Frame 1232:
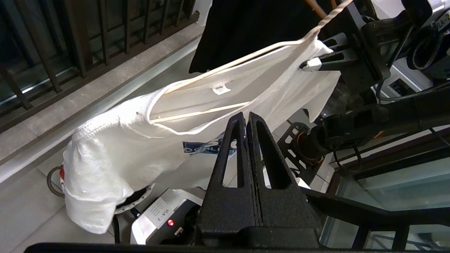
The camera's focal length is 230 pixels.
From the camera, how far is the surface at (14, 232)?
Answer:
93.4 cm
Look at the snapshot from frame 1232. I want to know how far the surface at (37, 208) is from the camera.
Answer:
97.6 cm
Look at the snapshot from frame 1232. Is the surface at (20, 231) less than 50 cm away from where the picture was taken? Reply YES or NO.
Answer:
NO
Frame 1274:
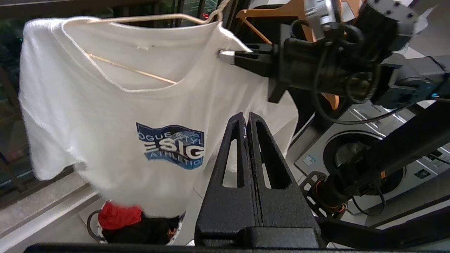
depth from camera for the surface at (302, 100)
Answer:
101.2 cm
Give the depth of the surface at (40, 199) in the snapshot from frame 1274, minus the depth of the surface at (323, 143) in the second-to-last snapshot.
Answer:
42.3 cm
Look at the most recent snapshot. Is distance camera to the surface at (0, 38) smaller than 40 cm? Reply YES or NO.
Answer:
NO
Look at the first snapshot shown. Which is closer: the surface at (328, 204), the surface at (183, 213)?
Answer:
the surface at (328, 204)
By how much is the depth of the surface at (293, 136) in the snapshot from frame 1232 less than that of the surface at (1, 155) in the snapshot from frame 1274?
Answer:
12.2 cm
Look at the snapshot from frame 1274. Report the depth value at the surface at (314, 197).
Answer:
69.3 cm
